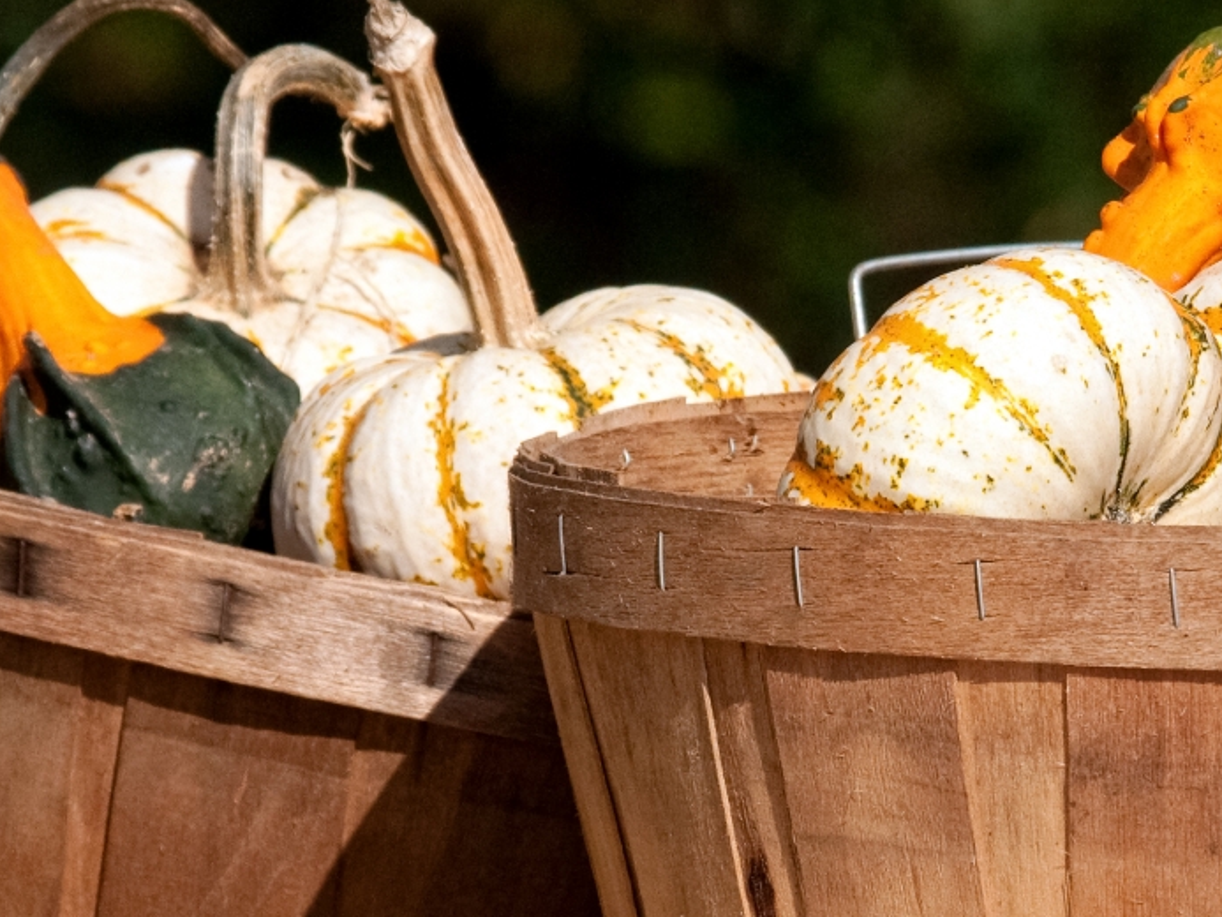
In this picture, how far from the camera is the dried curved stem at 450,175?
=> 35.1in
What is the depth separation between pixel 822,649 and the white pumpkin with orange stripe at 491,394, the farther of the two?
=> 7.8in
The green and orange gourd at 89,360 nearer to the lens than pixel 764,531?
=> No
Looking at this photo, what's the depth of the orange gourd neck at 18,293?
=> 35.2in
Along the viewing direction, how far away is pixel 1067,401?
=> 27.3in
